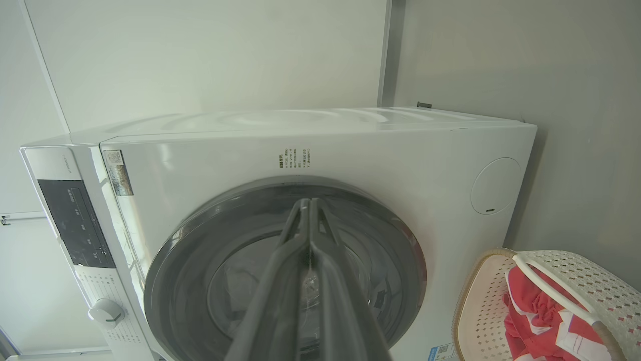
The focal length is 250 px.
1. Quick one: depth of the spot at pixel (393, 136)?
38.8 cm
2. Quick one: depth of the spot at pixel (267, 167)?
37.7 cm
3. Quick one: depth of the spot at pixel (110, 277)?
43.3 cm
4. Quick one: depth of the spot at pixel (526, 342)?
41.7 cm
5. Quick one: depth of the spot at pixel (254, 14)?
75.2 cm
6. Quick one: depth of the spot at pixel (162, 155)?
34.8 cm
